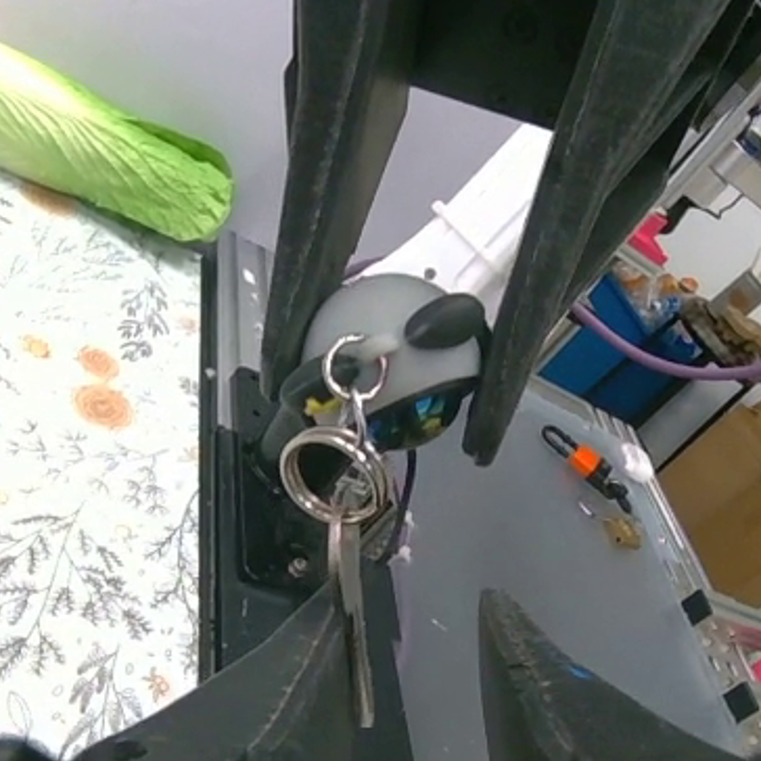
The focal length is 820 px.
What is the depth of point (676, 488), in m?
2.491
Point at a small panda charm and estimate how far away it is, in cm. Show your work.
Position in the image: (425, 331)
Edge pixels: (312, 321), (470, 393)
Size in pixels = sqrt((470 - 312)^2 + (393 - 321)^2) = 174 px
Real size: about 2.4 cm
Distance from the camera = focal length * real size / size in pixels = 820 * 2.4 / 174 = 11.3 cm
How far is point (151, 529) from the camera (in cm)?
46.8
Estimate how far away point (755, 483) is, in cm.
225.2
